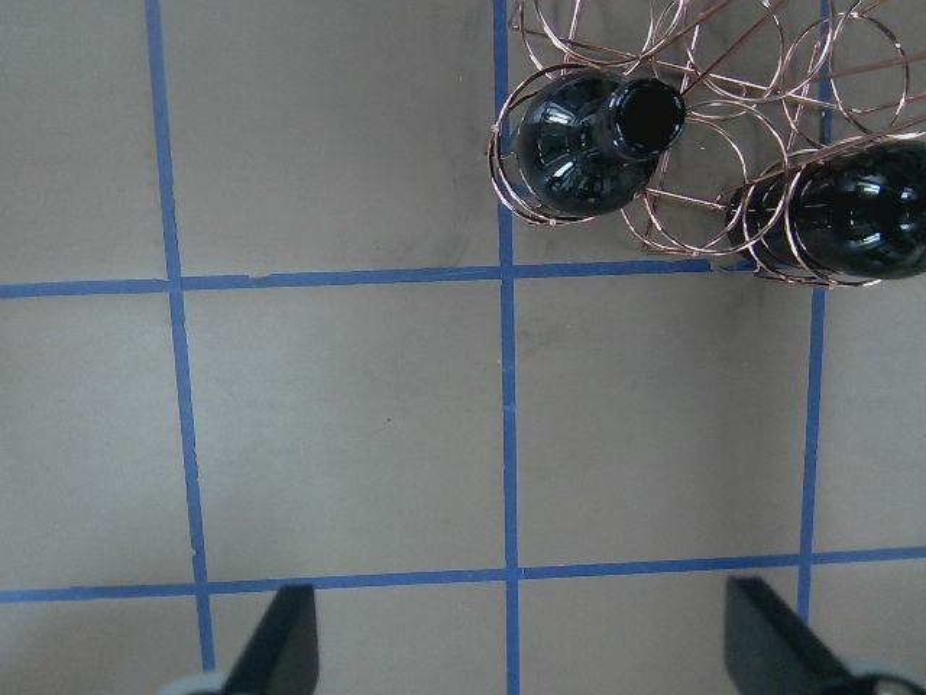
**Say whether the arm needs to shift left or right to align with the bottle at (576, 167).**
right

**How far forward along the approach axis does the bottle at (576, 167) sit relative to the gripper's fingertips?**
about 175 millimetres

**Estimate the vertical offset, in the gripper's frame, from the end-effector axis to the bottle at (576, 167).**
125 millimetres up

